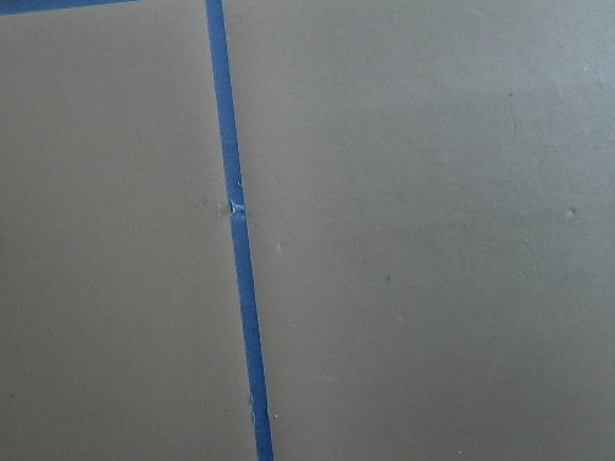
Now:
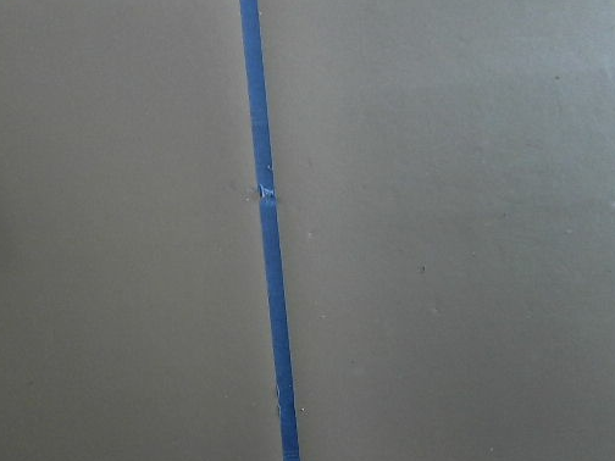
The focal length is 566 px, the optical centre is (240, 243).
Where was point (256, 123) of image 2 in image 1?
[226, 142]
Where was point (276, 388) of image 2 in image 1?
[250, 396]
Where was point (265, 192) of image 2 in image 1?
[235, 207]
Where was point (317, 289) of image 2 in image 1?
[288, 299]
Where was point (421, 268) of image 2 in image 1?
[387, 278]
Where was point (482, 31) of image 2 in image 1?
[438, 51]
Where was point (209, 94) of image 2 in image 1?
[180, 115]
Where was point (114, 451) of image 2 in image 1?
[93, 460]
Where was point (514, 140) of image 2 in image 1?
[472, 154]
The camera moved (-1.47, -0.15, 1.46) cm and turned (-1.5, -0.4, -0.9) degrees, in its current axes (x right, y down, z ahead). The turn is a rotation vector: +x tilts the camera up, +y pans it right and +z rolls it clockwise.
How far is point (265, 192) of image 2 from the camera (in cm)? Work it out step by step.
Match in image 1: (235, 207)
Lens distortion: small
With the camera's turn undone = (235, 207) rotated by (1.5, 0.4, 0.9) degrees = (240, 192)
Disparity in x = 240 - 265 = -25 px
Pixels from centre = 240 - 240 = 0 px
Depth = (focal length · move right - pixels from centre · move ahead) / disparity = (566 · (-1.47) - 0 · 1.46) / (-25) = (-832.02 - 0) / (-25) = -832.02 / (-25) = 33.3 cm
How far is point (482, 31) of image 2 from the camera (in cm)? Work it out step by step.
Match in image 1: (438, 51)
Lens distortion: small
With the camera's turn undone = (438, 51) rotated by (1.5, 0.4, 0.9) degrees = (447, 37)
Disparity in x = 447 - 482 = -35 px
Pixels from centre = 447 - 240 = 207 px
Depth = (focal length · move right - pixels from centre · move ahead) / disparity = (566 · (-1.47) - 207 · 1.46) / (-35) = (-832.02 - 302.22) / (-35) = -1134.24 / (-35) = 32.4 cm
